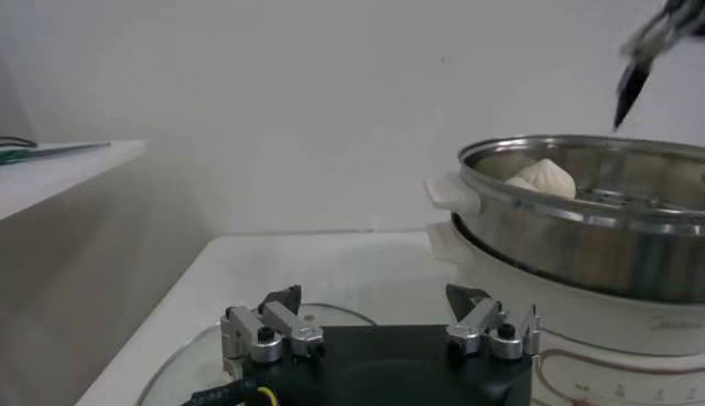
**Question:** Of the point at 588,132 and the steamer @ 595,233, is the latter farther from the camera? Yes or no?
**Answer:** no

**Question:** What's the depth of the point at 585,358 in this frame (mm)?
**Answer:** 312 mm

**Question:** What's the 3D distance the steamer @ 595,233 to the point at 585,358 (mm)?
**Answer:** 120 mm

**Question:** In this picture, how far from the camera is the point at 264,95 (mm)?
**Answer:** 645 mm

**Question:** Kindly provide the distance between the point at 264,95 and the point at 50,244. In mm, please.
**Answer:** 556 mm

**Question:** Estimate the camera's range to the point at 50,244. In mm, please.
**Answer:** 743 mm

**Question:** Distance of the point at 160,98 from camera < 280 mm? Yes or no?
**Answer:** no

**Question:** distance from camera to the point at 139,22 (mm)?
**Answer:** 604 mm

